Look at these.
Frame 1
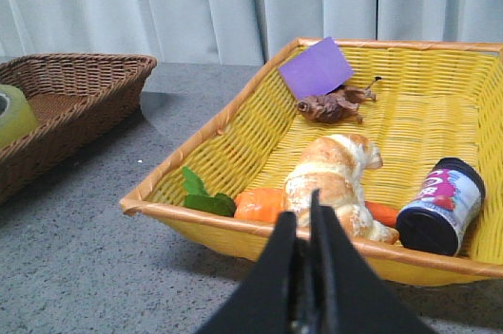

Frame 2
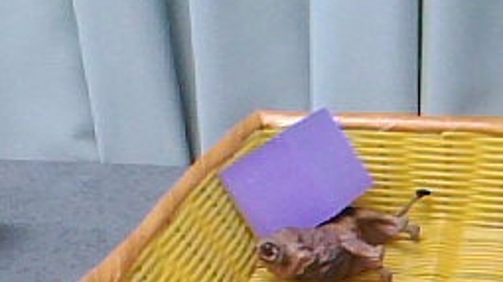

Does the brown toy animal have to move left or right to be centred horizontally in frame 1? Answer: left
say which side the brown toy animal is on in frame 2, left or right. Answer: right
